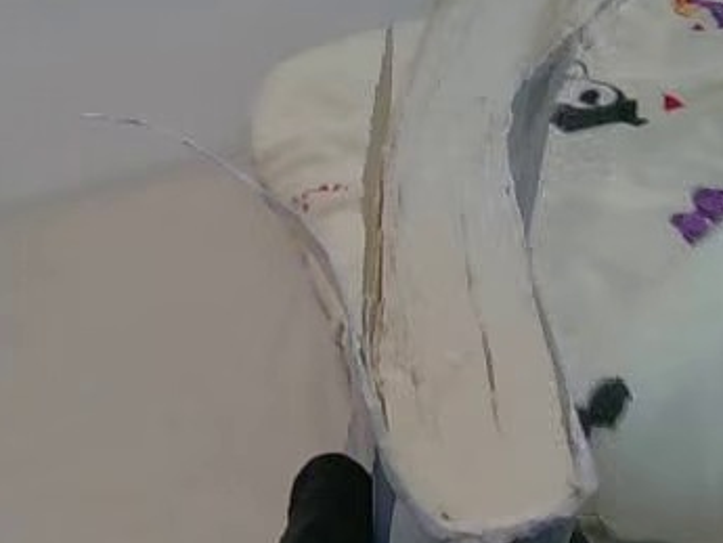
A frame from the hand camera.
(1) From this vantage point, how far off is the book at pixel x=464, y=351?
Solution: 6.7 centimeters
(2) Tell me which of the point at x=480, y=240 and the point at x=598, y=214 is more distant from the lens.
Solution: the point at x=598, y=214
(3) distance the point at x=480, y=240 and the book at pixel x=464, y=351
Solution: 1.2 centimeters
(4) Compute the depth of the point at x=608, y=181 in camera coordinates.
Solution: 54.8 centimeters
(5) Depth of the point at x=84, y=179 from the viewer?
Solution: 84.4 centimeters
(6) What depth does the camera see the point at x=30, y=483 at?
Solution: 48.3 centimeters
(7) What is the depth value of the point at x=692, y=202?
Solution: 51.6 centimeters
